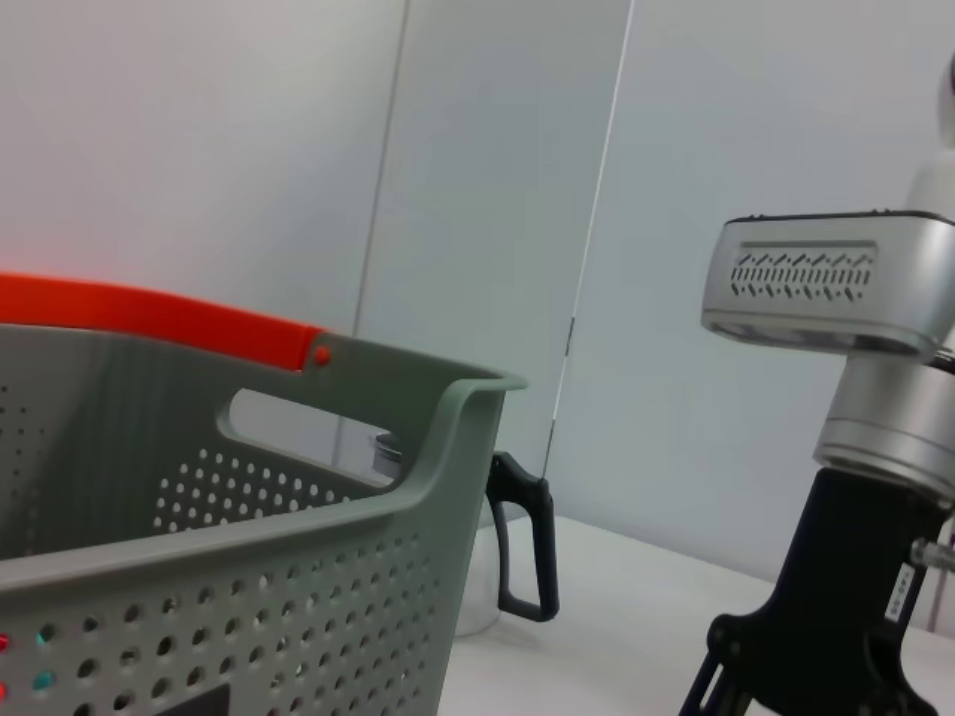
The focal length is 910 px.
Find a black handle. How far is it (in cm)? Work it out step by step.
Location: (512, 484)
Edge pixels: (517, 463), (528, 618)
Size in pixels = √((528 - 517)² + (618 - 463)²) = 155 px
True size ≈ 10.2 cm
Depth = focal length · true size / size in pixels = 910 · 10.2 / 155 = 59.9 cm
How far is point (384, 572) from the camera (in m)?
0.29
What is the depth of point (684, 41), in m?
0.91
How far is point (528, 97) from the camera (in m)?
0.79
